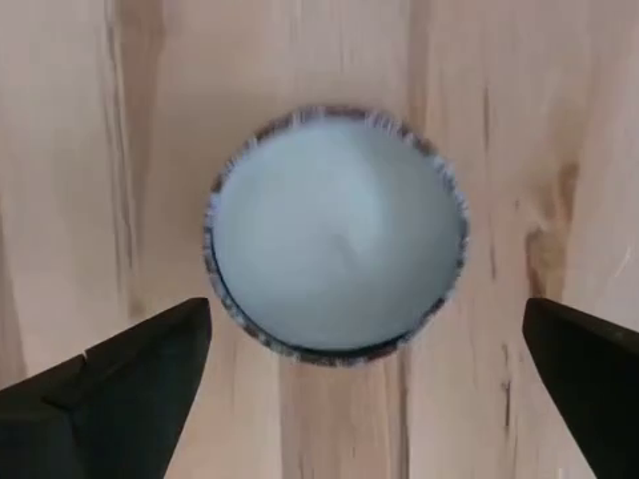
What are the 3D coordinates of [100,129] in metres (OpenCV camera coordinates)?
(-0.068, -0.034, 0.135)

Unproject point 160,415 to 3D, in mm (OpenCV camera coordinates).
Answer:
(-30, 33, 82)

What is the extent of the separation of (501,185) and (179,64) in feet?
0.336

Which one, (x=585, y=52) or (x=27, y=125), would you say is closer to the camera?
(x=585, y=52)

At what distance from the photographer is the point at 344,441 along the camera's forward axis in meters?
0.148

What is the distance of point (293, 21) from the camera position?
0.406ft

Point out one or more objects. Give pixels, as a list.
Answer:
- candle (334,230)

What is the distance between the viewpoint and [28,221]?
5.66 inches

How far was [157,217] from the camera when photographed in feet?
0.457

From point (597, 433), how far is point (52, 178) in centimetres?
16.1

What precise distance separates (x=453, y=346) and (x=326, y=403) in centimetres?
4.7

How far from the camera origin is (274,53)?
0.126 meters

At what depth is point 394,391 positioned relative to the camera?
14.3 centimetres

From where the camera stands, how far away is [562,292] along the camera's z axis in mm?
131

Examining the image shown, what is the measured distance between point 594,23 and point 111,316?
17.3 centimetres

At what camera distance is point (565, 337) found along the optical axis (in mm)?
89
